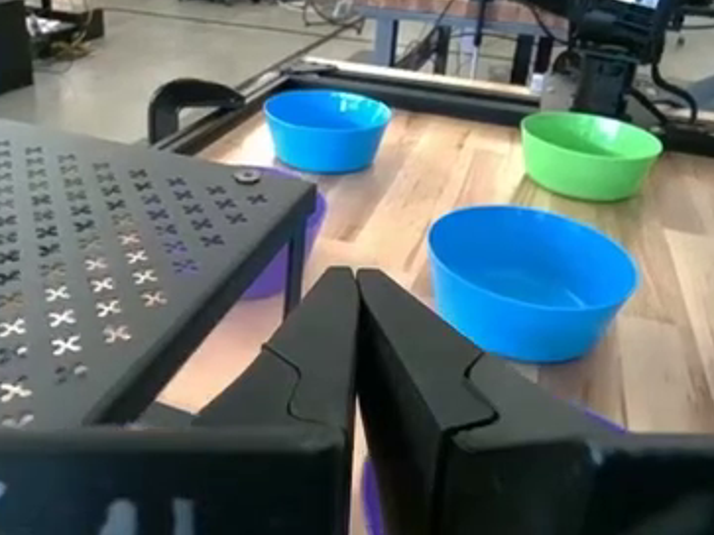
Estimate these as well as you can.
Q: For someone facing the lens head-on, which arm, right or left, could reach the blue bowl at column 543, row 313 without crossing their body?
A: left
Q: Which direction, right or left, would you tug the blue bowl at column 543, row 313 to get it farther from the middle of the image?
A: right
